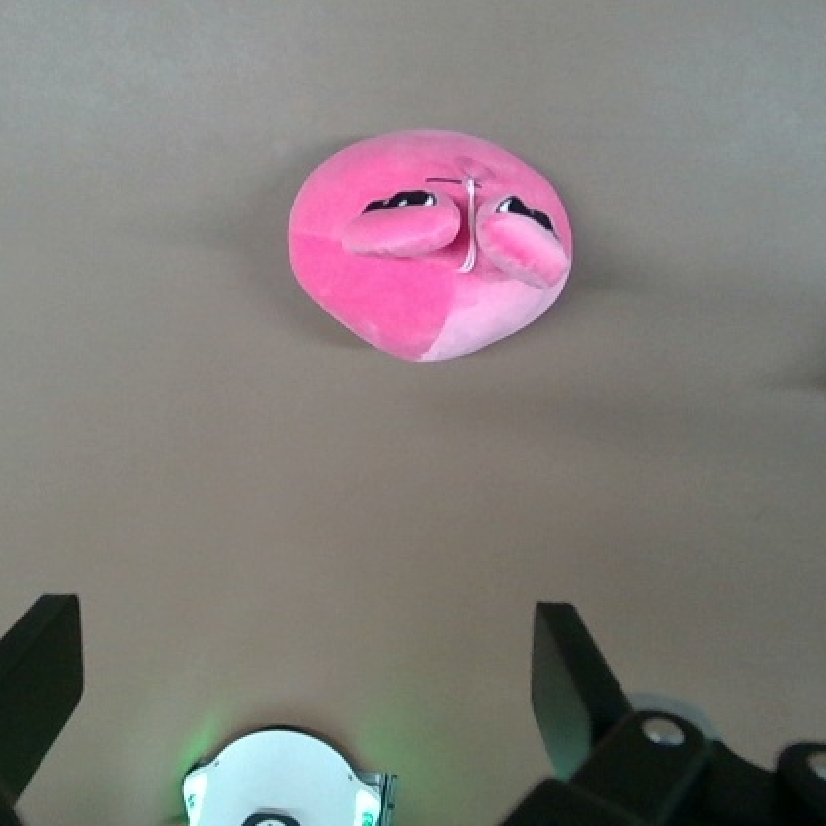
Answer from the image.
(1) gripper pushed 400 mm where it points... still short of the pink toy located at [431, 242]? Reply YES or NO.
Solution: NO
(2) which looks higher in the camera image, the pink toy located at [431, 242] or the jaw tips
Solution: the pink toy located at [431, 242]
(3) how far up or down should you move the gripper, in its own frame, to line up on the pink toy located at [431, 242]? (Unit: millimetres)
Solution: up: 102
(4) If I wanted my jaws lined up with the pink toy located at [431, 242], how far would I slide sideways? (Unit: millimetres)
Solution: right: 49
